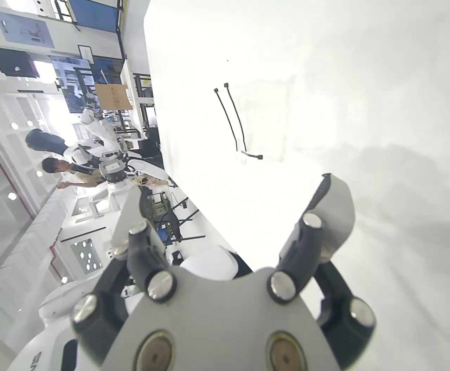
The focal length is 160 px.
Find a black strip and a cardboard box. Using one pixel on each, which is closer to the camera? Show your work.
Black strip: at (77, 236), depth ≈ 437.5 cm
Cardboard box: at (111, 96), depth ≈ 154.4 cm
Comparison: 154.4 < 437.5
Answer: cardboard box
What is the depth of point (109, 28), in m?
3.906
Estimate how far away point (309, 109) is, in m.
0.155
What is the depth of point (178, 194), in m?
3.529
